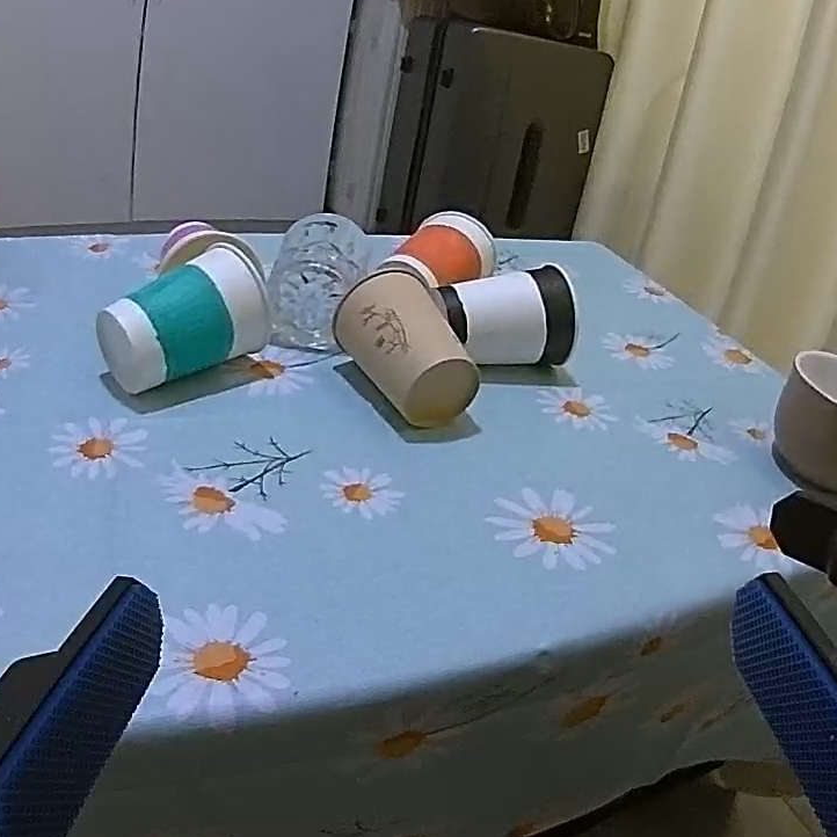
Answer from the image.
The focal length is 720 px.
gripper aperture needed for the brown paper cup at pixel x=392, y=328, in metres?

About 0.057 m

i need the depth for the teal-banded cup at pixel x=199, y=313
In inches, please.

About 15.6 in

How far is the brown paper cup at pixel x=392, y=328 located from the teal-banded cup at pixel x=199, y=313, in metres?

About 0.114 m

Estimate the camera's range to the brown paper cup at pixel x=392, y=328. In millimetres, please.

About 421 mm

